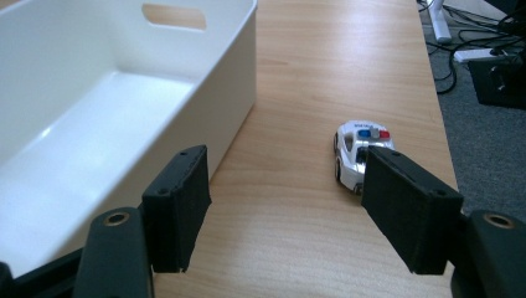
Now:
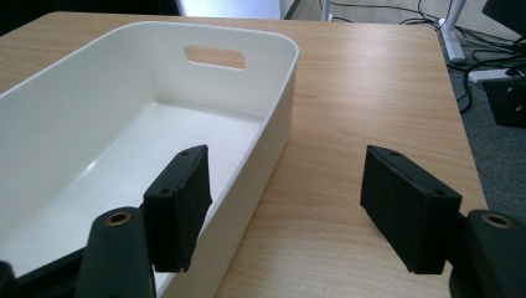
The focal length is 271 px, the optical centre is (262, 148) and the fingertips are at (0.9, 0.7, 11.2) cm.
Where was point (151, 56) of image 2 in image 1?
[107, 18]
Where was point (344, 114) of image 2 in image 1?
[314, 80]
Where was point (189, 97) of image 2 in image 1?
[151, 64]
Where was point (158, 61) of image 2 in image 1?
[114, 23]
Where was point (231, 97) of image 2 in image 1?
[195, 63]
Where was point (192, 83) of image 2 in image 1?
[153, 48]
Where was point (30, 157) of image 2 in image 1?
out of view
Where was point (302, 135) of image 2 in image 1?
[268, 101]
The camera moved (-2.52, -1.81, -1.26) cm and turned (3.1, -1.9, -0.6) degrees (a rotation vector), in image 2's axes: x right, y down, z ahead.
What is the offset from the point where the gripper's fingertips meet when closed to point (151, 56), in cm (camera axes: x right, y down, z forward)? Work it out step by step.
In image 1: (107, 18)
Lens distortion: small
Without the rotation = (107, 18) rotated by (-3.1, 1.9, 0.6) degrees = (123, 36)
Disparity in x = 123 − 151 = -28 px
Pixels from centre = 123 − 262 = -139 px
Depth = (focal length × move right − pixels from centre × move ahead) ÷ disparity = (271 × (-2.52) − (-139) × (-1.26)) ÷ (-28) = (-682.92 − 175.14) ÷ (-28) = -858.06 ÷ (-28) = 30.6 cm
Right of the camera = (x − centre x) × depth ÷ focal length = (151 − 262) × 30.6 ÷ 271 = -12.5 cm
Down from the camera = (y − centre y) × depth ÷ focal length = (56 − 148) × 30.6 ÷ 271 = -10.4 cm
Offset = (right, down, depth) − fingertips = (-12.5, -10.4, 30.6) − (0.9, 0.7, 11.2) = (-13.4, -11.1, 19.4) cm
Between the fingers? no
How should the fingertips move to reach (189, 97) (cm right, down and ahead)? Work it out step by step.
In image 1: (151, 64)
Lens distortion: small
Without the rotation = (151, 64) rotated by (-3.1, 1.9, 0.6) degrees = (164, 80)
Disparity in x = 164 − 189 = -25 px
Pixels from centre = 164 − 262 = -98 px
Depth = (focal length × move right − pixels from centre × move ahead) ÷ disparity = (271 × (-2.52) − (-98) × (-1.26)) ÷ (-25) = (-682.92 − 123.48) ÷ (-25) = -806.4 ÷ (-25) = 32.3 cm
Right of the camera = (x − centre x) × depth ÷ focal length = (189 − 262) × 32.3 ÷ 271 = -8.7 cm
Down from the camera = (y − centre y) × depth ÷ focal length = (97 − 148) × 32.3 ÷ 271 = -6.1 cm
Offset = (right, down, depth) − fingertips = (-8.7, -6.1, 32.3) − (0.9, 0.7, 11.2) = (-9.6, -6.8, 21.1) cm
Between the fingers? no
